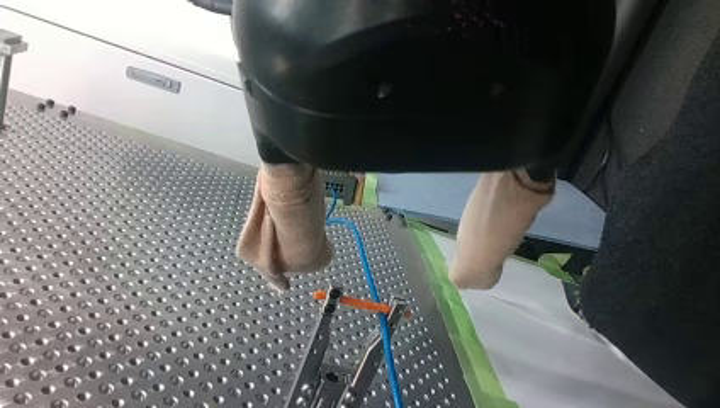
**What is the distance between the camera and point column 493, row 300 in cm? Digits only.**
71.7

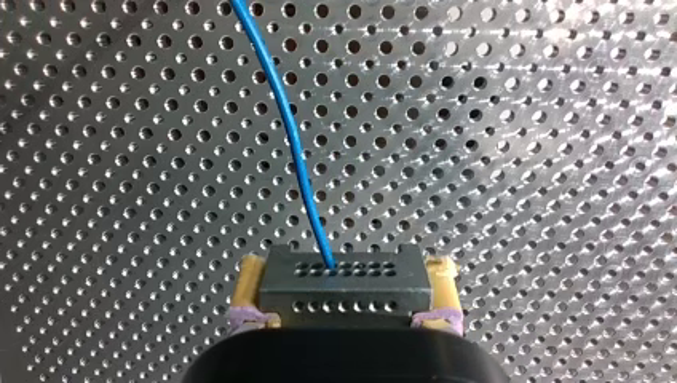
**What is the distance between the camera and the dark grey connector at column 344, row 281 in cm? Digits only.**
10.5

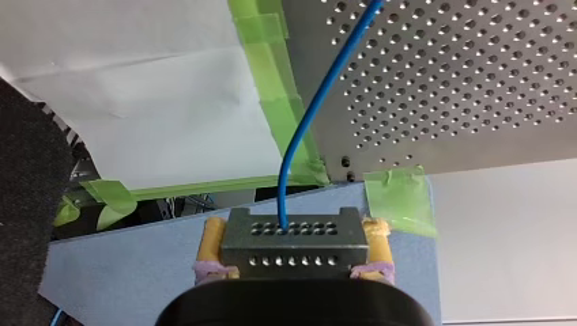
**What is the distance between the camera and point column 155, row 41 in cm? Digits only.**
37.3

